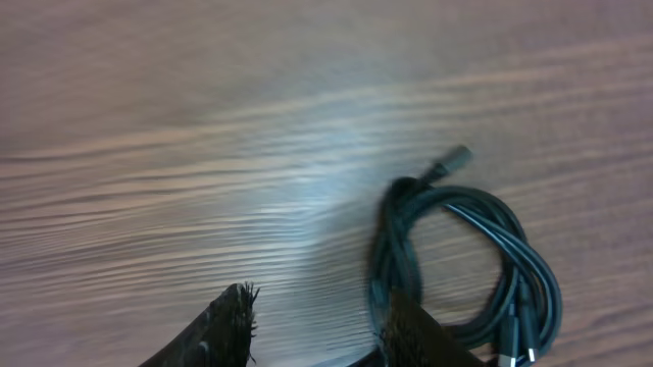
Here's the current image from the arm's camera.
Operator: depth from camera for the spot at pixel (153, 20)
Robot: Around 23.2 cm
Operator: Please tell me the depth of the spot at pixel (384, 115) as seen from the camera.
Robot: Around 21.6 cm
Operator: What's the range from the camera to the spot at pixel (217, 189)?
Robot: Around 21.9 cm
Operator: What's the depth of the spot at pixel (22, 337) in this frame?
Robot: Around 22.0 cm
